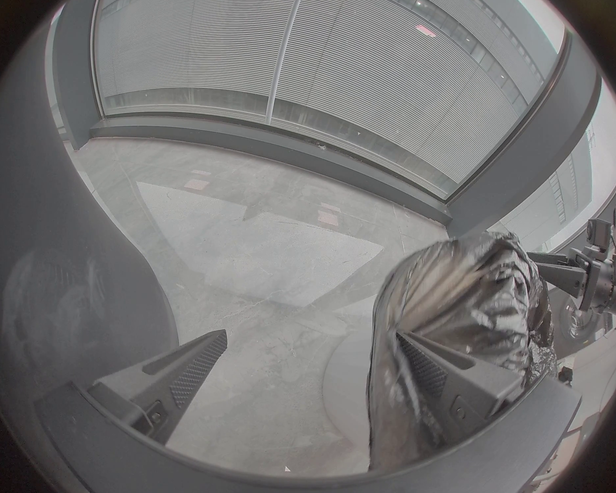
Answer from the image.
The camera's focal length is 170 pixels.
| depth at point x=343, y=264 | 32.5 cm |
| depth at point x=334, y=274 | 30.8 cm |
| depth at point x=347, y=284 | 30.6 cm |
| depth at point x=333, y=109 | 37.0 cm |
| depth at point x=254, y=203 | 33.6 cm |
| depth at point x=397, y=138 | 40.6 cm |
